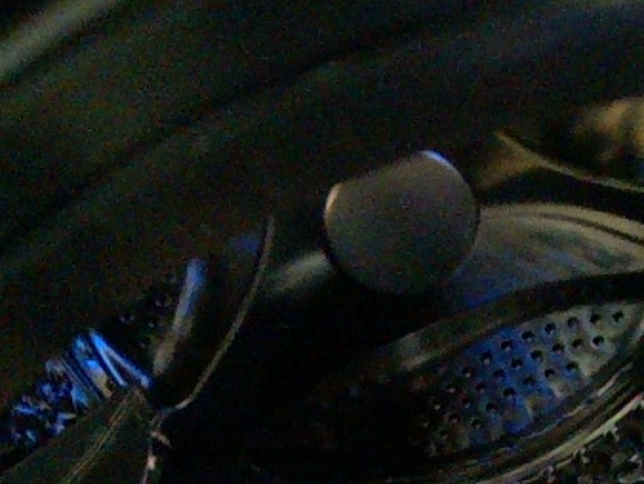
the spot at pixel (362, 347) distance from viewpoint (centimeters) = 56
the spot at pixel (618, 326) observed depth (centimeters) = 59
the spot at pixel (549, 380) depth from viewpoint (centimeters) = 61
distance camera to the spot at pixel (309, 429) (centimeters) = 61
viewer distance to the spot at pixel (456, 199) (centimeters) = 50
the spot at pixel (362, 347) ↔ the spot at pixel (456, 199) distance (centimeters) = 14
